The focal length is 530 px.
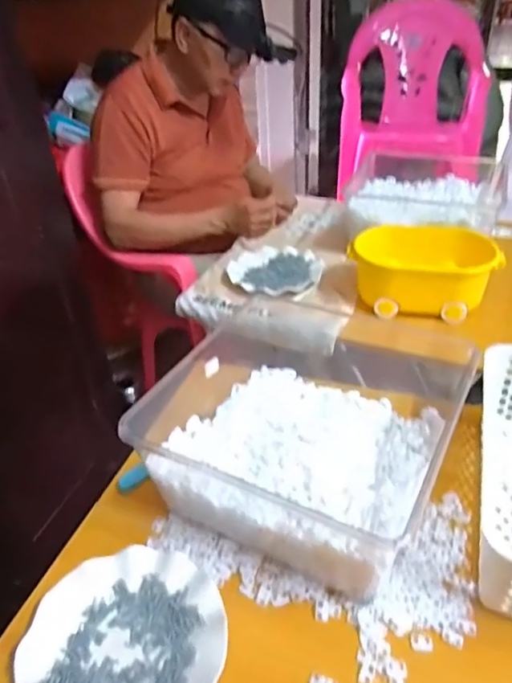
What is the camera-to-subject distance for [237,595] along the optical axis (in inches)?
20.73

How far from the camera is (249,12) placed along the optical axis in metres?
1.073

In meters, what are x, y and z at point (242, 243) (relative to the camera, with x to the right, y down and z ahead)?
(-0.030, -0.220, 1.183)

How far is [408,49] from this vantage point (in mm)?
2383

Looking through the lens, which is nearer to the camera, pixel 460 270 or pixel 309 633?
pixel 309 633

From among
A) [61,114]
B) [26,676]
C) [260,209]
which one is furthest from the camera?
[61,114]

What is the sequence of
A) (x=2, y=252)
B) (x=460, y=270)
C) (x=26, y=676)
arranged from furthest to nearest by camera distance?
(x=460, y=270) > (x=2, y=252) > (x=26, y=676)

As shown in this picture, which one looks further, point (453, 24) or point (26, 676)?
point (453, 24)

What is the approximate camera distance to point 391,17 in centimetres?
235.2

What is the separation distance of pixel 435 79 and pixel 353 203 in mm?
1695

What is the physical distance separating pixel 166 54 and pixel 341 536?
1151 millimetres

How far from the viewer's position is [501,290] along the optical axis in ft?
3.108

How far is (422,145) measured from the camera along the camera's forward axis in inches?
83.61

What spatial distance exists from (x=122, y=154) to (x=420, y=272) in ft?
2.288

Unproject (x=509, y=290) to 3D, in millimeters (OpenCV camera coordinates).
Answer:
(456, -92, 950)

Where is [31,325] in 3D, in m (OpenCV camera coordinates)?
(-0.377, -0.026, 0.888)

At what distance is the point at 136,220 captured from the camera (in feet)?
3.843

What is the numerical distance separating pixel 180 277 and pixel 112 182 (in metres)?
0.260

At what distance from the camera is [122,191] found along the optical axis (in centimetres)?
116.2

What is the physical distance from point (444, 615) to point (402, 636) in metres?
0.045

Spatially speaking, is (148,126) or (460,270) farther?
(148,126)

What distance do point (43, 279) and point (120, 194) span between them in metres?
0.364

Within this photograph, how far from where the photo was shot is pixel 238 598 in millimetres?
524
